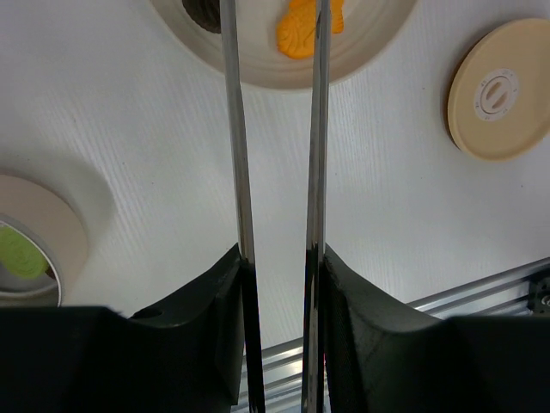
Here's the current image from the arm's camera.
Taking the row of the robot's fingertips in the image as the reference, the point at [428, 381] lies below it.
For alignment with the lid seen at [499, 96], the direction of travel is right.
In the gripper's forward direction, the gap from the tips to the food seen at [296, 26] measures 15.8cm.
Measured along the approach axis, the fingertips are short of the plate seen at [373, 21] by 17.9cm.
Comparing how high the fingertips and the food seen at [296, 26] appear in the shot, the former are lower.
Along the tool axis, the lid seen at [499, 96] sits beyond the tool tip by 17.4cm.
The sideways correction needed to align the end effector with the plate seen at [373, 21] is 6.6cm to the right.
